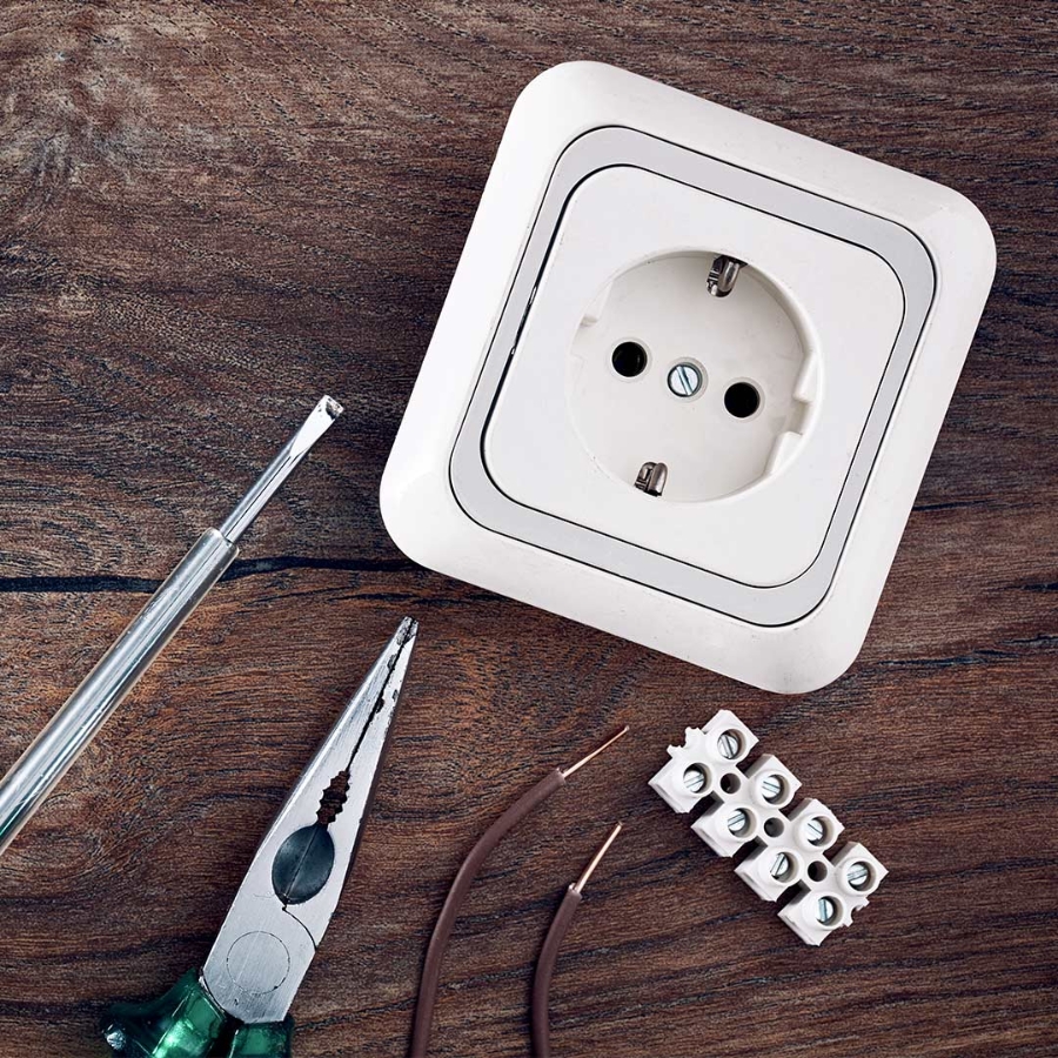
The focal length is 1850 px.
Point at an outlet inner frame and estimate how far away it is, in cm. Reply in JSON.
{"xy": [516, 313], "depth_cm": 28.6}
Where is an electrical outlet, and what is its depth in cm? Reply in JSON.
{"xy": [688, 379], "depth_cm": 30.0}
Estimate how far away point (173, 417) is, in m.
0.307
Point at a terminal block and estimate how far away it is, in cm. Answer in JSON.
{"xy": [768, 827], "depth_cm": 31.2}
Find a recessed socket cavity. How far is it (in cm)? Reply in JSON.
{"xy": [691, 375], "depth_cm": 30.0}
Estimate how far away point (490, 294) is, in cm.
28.5
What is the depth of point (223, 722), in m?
0.307
